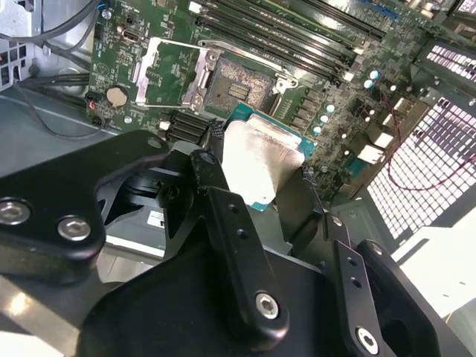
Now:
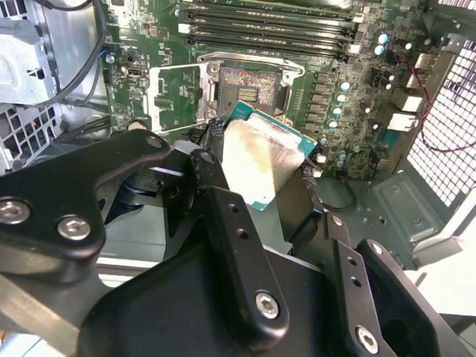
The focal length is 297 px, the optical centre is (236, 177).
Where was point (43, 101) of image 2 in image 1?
[24, 36]
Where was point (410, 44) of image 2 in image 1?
[394, 87]
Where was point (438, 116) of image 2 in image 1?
[403, 156]
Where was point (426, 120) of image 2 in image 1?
[392, 157]
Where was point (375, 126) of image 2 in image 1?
[346, 152]
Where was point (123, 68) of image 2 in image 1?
[118, 28]
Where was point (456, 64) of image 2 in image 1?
[428, 115]
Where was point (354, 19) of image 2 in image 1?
[355, 49]
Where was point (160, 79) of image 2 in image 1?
[156, 52]
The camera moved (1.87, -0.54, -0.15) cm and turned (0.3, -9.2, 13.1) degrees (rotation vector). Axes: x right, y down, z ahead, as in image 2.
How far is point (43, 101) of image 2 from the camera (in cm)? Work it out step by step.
Match in image 1: (24, 36)
Lens distortion: small
Without the rotation = (24, 36) rotated by (-0.3, 9.2, -13.1) degrees = (67, 93)
Parallax in x = 67 - 43 = 24 px
Pixels from centre = 67 - 236 = -169 px
Depth = (focal length * move right - pixels from centre * move ahead) / parallax = (297 * 1.87 - (-169) * (-0.15)) / 24 = (555.39 - 25.35) / 24 = 530.04 / 24 = 22.1 cm
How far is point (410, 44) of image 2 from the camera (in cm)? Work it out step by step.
Match in image 1: (394, 87)
Lens distortion: small
Without the rotation = (394, 87) rotated by (-0.3, 9.2, -13.1) degrees = (432, 37)
Parallax in x = 432 - 410 = 22 px
Pixels from centre = 432 - 236 = 196 px
Depth = (focal length * move right - pixels from centre * move ahead) / parallax = (297 * 1.87 - 196 * (-0.15)) / 22 = (555.39 - (-29.4)) / 22 = 584.79 / 22 = 26.6 cm
